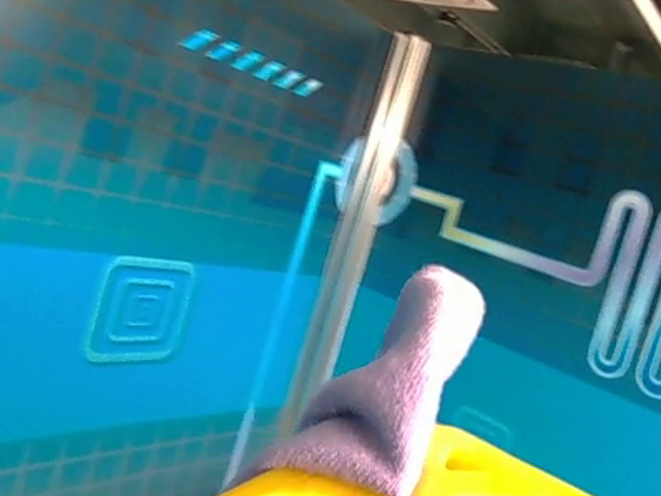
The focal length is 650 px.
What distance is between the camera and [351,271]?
0.876m

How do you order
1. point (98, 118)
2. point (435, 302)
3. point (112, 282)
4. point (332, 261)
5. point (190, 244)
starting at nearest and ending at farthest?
point (435, 302) < point (98, 118) < point (112, 282) < point (190, 244) < point (332, 261)

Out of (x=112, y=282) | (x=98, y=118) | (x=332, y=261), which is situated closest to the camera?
(x=98, y=118)

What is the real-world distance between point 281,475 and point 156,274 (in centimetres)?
65.1

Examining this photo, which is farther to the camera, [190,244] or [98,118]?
[190,244]

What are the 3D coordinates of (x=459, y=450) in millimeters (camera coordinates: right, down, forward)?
(16, 26, 81)

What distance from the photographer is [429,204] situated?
2.673ft

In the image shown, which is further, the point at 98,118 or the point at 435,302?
the point at 98,118

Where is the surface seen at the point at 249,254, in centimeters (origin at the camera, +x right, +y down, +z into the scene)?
(-9.4, 0.7, 78.8)

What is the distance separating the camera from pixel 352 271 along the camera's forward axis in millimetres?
876

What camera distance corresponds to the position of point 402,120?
84.0 cm

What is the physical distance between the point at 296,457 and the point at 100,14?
0.578 m

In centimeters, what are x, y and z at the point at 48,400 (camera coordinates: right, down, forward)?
(-27.0, 14.7, 65.8)

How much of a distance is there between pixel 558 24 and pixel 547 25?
92mm

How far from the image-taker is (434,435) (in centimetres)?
8.7

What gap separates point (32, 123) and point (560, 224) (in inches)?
20.90

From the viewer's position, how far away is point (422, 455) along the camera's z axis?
7.8 centimetres

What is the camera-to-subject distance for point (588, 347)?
2.220 ft

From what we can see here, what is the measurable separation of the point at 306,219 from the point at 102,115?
11.99 inches

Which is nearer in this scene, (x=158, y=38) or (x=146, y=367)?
(x=158, y=38)

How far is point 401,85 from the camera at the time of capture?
82.9cm

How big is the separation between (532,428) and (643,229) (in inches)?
9.91

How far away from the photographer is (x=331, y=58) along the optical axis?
2.569 feet
